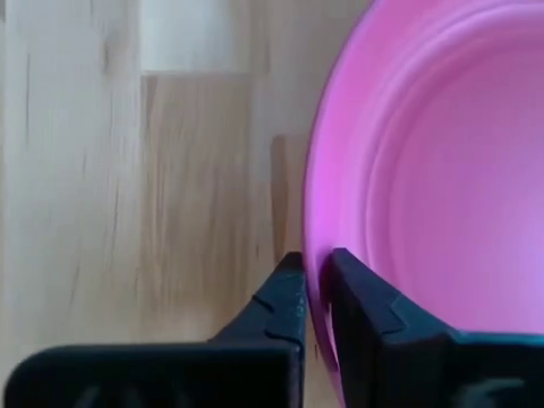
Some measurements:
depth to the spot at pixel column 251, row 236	0.128 metres
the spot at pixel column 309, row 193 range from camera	0.108 metres
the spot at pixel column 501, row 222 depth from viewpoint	0.130 metres
